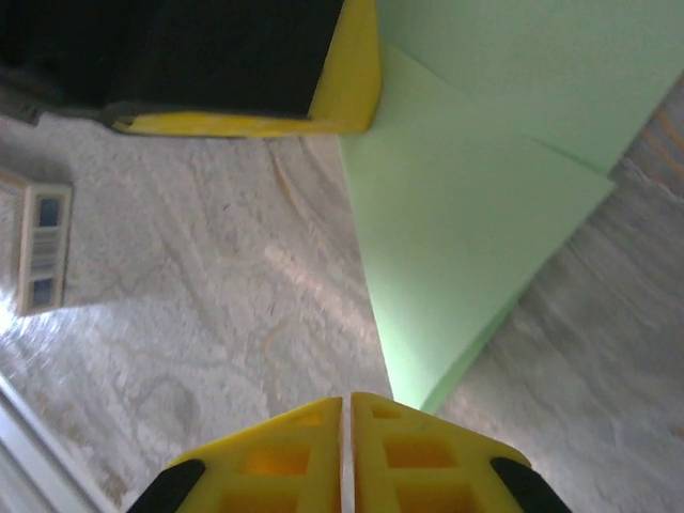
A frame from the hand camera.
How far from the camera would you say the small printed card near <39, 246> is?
Approximately 17.5 centimeters.

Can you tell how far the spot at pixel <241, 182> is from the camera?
Approximately 14.4 centimeters.

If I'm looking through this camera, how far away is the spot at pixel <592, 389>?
Approximately 10.8 centimeters.

